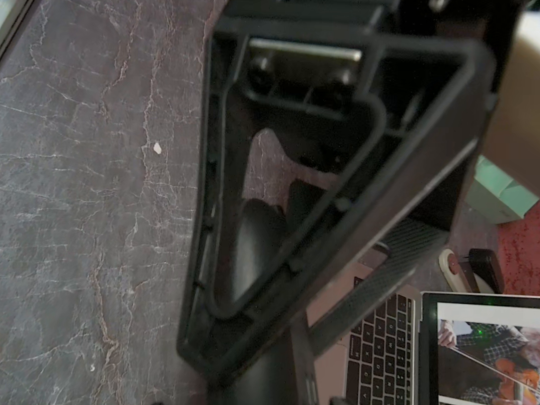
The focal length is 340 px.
Do you think the point at (343, 332) or the point at (62, 101) is closer to the camera? -> point at (343, 332)
How far into the scene is the point at (166, 57), counting from the camera, in inches? Roughly is fine. Leave out the unit. -> 12
So how far is the point at (62, 101) from the point at (84, 175), in inches? Roughly is fine. Leave out the unit. -> 2
What distance separates the point at (84, 175) from the camera, in inches? Roughly is fine. Leave out the unit. -> 9
I want to know how far the point at (40, 122) is from the camera. I need it in inches. Roughly is fine. Leave out the unit. -> 9
depth from camera for the point at (218, 352)
I need it in inches. Roughly is fine. Leave out the unit. -> 3
Please tell me the depth of the point at (245, 307) as seen from the camera. I need it in inches. Roughly is fine. Leave out the unit. -> 3
